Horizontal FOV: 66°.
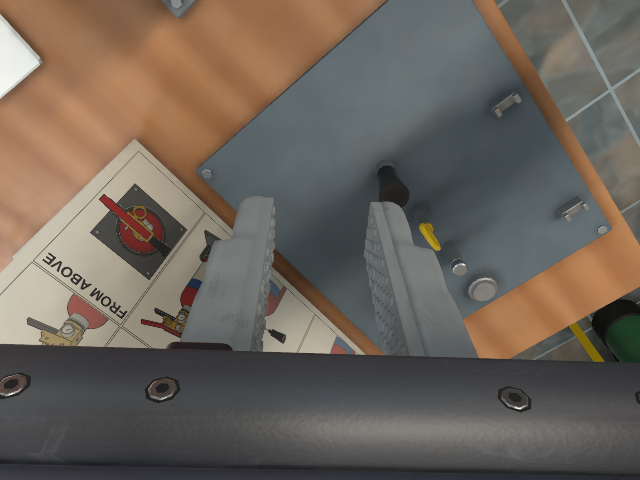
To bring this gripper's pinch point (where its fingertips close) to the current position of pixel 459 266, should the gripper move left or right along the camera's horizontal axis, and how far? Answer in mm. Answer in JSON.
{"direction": "right", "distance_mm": 129}

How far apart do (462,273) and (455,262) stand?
0.040ft

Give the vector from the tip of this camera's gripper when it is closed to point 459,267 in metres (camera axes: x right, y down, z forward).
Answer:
(0.129, 0.030, 0.291)

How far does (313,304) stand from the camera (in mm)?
537

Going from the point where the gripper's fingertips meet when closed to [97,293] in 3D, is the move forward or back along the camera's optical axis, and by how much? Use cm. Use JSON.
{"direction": "forward", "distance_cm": 21.9}

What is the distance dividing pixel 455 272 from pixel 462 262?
1.1 cm

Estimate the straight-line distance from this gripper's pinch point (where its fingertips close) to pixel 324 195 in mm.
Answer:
302

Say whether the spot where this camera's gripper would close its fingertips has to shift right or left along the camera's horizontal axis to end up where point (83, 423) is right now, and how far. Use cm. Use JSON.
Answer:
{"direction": "left", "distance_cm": 3.1}

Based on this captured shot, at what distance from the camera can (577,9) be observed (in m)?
1.126

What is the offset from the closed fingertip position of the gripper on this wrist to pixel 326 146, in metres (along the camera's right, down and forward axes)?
(0.006, -0.079, 0.275)

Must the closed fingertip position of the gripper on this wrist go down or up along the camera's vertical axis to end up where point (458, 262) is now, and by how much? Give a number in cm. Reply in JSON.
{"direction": "down", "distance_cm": 2.6}

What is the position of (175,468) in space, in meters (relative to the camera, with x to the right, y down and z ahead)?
(-0.018, 0.028, 0.060)

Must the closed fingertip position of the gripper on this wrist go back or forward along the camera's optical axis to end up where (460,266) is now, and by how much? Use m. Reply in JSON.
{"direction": "forward", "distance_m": 0.290}

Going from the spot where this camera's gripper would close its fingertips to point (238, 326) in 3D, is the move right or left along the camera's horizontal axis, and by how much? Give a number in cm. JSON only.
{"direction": "left", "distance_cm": 1.7}

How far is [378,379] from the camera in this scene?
7.3cm

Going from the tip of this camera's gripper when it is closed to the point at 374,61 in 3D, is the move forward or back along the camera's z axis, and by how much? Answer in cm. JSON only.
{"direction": "forward", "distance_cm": 24.0}

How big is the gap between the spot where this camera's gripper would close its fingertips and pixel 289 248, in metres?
0.330

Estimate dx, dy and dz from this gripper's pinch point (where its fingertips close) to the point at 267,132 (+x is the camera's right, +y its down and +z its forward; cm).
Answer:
(-4.6, -9.0, 26.8)

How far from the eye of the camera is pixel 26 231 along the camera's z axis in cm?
48.6

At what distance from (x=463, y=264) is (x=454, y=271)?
0.010 metres
